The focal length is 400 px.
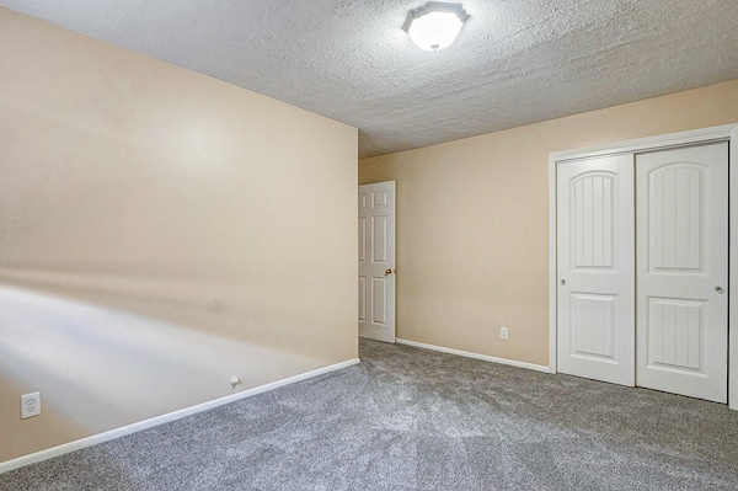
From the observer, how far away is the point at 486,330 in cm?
417

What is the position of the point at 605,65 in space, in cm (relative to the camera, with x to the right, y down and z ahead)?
(154, -117, 266)

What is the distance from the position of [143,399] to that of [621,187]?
3.92 m

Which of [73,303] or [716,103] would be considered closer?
[73,303]

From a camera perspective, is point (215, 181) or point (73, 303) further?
point (215, 181)

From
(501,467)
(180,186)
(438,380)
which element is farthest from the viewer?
(438,380)

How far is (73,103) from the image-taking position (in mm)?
2257

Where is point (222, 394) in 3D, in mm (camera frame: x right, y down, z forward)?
(-1071, 1085, 2890)

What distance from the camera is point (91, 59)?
232 cm

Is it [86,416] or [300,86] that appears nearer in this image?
[86,416]

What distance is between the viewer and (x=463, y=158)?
4370mm

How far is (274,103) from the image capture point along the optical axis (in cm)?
327

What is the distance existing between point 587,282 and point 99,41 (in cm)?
402

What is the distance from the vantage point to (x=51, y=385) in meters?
2.15

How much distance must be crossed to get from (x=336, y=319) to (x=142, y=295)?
1.75m

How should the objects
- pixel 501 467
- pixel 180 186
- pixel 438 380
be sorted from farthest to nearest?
1. pixel 438 380
2. pixel 180 186
3. pixel 501 467

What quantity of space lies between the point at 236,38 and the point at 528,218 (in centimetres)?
293

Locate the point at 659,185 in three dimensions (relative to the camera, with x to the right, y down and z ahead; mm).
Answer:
(2316, -478, 3233)

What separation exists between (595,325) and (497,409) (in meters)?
1.36

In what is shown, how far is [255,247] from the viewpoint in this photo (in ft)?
10.3

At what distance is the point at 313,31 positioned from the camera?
2.23 m

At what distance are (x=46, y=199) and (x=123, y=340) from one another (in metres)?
0.90

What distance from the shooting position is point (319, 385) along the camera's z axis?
130 inches
